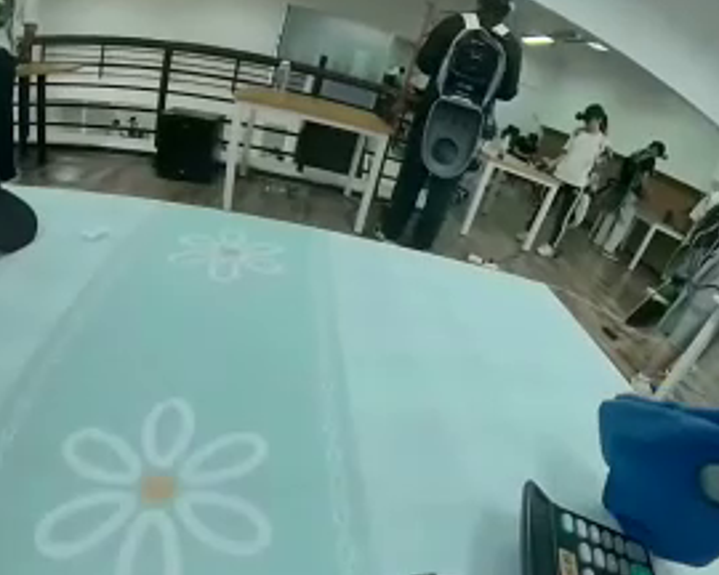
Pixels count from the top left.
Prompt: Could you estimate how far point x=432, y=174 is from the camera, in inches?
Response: About 95.7 in.

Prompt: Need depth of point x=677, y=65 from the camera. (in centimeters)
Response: The camera is 314.1 cm from point x=677, y=65.

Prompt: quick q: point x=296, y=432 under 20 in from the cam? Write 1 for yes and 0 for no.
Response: 1

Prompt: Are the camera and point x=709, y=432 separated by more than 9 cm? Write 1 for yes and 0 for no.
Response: 1

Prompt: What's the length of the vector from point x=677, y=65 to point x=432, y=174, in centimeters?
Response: They're about 316.8 cm apart.

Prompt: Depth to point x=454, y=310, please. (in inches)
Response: Roughly 21.7 in.

